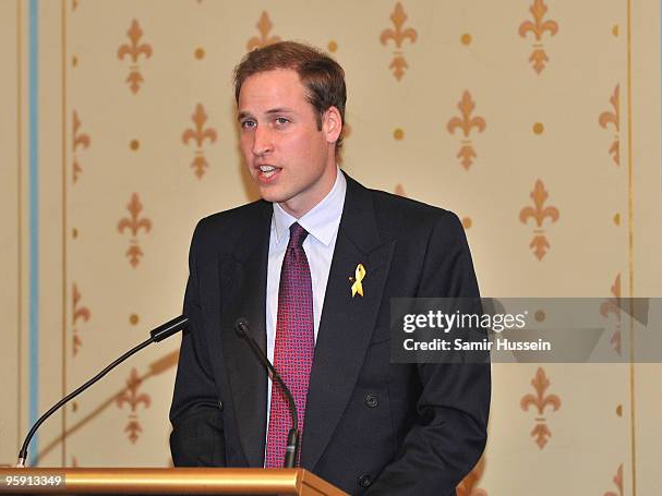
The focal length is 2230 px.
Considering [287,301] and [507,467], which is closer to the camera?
[287,301]

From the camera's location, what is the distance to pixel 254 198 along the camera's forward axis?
7.49 meters

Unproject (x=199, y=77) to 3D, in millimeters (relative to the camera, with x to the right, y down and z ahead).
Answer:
(-448, -578, 7555)

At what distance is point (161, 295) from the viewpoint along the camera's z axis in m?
7.56

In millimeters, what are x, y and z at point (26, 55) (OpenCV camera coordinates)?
(-1051, -667, 7683)

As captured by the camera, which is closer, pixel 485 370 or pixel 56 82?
pixel 485 370

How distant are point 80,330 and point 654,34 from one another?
7.19ft

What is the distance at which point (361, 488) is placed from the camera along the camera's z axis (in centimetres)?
482

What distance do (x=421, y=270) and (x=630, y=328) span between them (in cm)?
206

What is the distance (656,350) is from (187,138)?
1766mm

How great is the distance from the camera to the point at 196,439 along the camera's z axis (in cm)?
504

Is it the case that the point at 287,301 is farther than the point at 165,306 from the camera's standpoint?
No

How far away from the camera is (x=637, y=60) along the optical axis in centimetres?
703

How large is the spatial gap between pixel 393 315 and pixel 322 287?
0.72ft

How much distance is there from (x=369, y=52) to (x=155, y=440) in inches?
59.1

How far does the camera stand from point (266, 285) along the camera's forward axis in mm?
5242

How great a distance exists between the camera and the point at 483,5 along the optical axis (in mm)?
7211

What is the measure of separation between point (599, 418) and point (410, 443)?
2410 mm

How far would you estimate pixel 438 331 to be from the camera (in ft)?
16.0

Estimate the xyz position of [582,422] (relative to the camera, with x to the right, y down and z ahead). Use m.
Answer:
(0.80, 0.55, 7.06)

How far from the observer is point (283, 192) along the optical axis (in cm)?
511
